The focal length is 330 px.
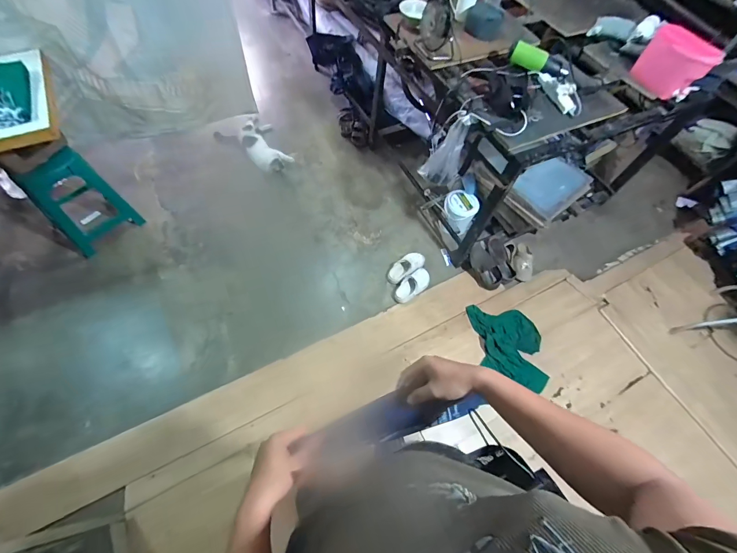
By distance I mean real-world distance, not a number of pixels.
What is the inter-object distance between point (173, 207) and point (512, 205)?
6.718ft

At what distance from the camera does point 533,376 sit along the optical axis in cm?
167.3

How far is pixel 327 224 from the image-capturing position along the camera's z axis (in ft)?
6.939

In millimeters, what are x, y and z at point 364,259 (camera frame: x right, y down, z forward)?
(-22, -99, 1949)

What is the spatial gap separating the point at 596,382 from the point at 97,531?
7.026 feet

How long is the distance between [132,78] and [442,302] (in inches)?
77.82

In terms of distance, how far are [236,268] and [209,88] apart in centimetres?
105.0

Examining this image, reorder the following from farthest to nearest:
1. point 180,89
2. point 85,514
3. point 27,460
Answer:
point 180,89 > point 27,460 > point 85,514

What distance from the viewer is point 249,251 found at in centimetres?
206.7

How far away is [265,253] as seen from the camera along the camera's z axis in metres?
2.081

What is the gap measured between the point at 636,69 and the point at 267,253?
210.0 cm

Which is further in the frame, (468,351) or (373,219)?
(373,219)

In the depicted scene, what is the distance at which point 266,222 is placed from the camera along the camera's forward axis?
7.004ft

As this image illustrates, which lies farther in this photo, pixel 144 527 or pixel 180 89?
pixel 180 89

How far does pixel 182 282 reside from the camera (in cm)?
185.6

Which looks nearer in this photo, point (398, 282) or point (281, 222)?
point (398, 282)

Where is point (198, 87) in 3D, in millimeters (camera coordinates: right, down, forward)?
(-974, -1083, 1913)

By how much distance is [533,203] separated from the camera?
1.997 metres

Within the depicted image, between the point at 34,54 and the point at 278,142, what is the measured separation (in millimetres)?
1318

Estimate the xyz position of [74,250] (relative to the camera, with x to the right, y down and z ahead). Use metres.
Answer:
(-1.653, -0.148, 1.884)

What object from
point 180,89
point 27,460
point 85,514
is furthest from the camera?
point 180,89

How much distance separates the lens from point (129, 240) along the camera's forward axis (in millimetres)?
1914

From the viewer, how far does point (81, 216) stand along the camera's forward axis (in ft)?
6.723
